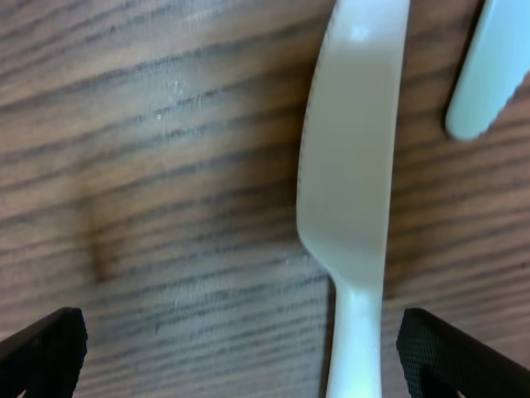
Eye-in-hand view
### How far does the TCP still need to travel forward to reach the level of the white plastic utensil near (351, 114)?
About 1.3 centimeters

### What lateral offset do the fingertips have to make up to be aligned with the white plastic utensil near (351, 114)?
2.7 centimeters right

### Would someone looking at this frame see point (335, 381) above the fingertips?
No

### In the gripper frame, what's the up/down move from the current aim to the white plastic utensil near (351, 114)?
5.4 centimeters up

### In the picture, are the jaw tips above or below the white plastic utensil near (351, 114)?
Below

